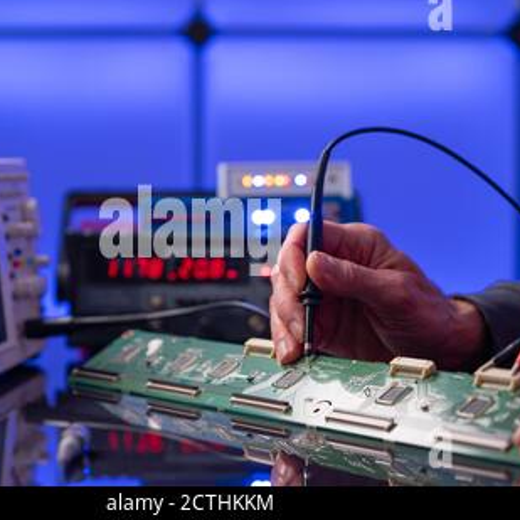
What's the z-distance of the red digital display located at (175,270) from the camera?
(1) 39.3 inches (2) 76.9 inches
1
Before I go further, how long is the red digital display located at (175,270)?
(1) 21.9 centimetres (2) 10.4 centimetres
2
